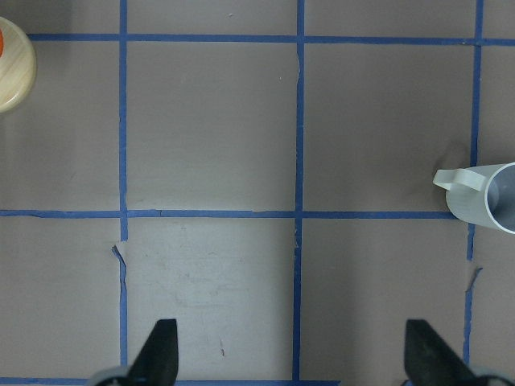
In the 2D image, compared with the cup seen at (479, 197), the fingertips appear lower.
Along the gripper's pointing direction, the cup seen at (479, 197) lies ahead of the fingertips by 27.2 centimeters.
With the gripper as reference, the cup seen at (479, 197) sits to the right.
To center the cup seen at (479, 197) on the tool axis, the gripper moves 23.7 centimeters to the right and 2.4 centimeters up.
